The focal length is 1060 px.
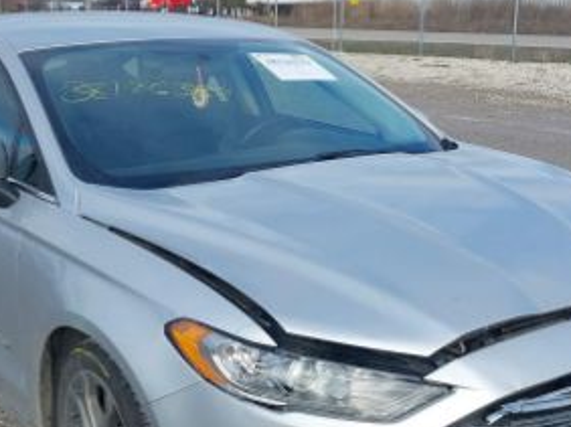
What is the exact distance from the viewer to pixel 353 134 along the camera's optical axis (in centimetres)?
418

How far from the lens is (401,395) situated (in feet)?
8.42

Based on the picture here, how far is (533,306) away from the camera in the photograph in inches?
108

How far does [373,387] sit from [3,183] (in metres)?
1.61

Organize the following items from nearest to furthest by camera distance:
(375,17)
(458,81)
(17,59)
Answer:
(17,59)
(458,81)
(375,17)

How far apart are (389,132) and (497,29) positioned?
30872 millimetres

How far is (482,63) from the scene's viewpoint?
943 inches

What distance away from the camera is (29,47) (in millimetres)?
4003

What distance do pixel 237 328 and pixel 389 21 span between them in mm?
37849

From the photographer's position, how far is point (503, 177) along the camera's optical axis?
3778 millimetres

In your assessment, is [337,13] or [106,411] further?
[337,13]

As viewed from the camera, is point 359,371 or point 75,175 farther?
point 75,175

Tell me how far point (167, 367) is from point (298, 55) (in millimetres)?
2153

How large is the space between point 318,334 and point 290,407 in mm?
193

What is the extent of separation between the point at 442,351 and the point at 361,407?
0.79 feet

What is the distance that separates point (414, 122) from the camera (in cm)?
449

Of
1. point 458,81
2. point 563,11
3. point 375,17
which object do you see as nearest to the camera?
point 458,81

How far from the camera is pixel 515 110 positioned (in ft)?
50.0

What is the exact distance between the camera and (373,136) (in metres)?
4.21

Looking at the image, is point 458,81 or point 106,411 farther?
point 458,81

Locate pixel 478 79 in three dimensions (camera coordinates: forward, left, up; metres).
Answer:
(20.28, -3.59, 2.48)

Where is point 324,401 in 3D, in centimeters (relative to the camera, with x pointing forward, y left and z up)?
(259, -10, -46)

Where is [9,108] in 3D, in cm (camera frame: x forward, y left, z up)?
(381, 100, 38)
